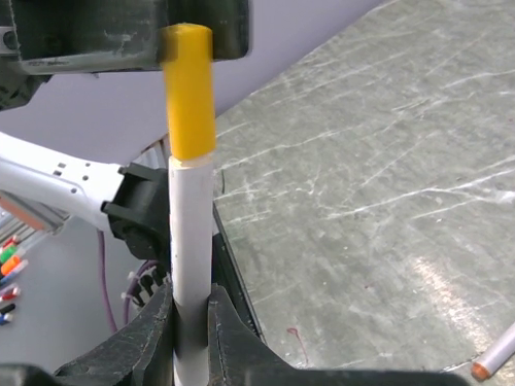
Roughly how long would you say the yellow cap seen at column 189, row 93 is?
3.1 centimeters
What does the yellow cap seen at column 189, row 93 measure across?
1.2 centimeters
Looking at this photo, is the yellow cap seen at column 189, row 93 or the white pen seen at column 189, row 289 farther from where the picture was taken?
the white pen
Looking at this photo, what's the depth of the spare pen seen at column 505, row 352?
30.1 centimeters
